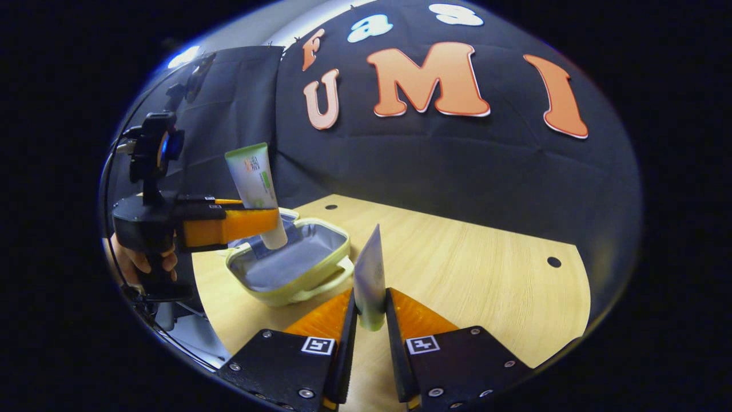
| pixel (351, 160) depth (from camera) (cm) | 70 |
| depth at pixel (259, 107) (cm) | 75 |
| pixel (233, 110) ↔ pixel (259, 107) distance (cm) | 18 |
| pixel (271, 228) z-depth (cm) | 19 |
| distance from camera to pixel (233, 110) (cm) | 68 |
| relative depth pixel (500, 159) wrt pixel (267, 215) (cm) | 18 |
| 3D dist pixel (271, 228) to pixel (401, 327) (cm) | 18 |
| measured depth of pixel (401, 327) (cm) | 8 |
